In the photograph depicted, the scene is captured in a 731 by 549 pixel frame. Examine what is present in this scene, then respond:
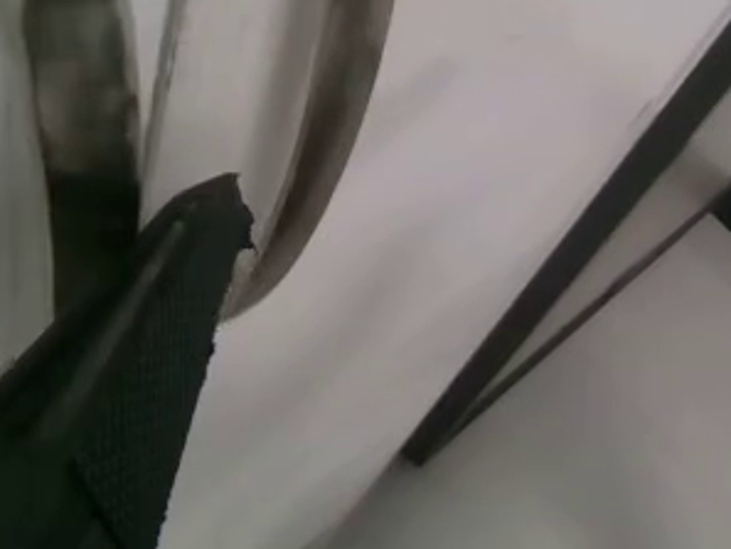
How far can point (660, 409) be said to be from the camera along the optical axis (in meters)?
0.907

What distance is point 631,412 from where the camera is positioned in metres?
0.897

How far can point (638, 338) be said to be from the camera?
3.134ft

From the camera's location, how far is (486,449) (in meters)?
0.799

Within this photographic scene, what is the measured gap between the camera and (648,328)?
970mm

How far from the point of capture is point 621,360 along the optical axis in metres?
0.930

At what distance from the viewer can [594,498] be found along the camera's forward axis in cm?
83.3
